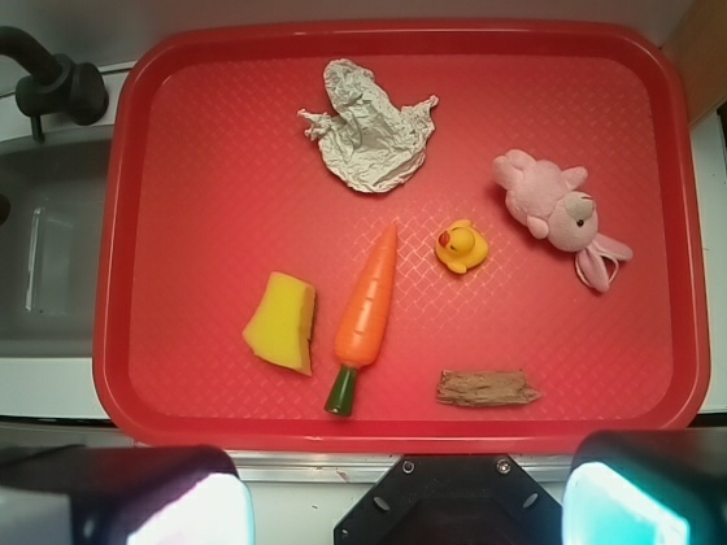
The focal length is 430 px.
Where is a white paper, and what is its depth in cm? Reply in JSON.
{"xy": [369, 129], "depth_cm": 30.5}
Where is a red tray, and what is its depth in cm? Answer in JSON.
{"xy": [118, 260], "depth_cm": 31.0}
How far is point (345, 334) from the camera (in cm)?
29.3
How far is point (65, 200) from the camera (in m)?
0.334
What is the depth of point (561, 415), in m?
0.302
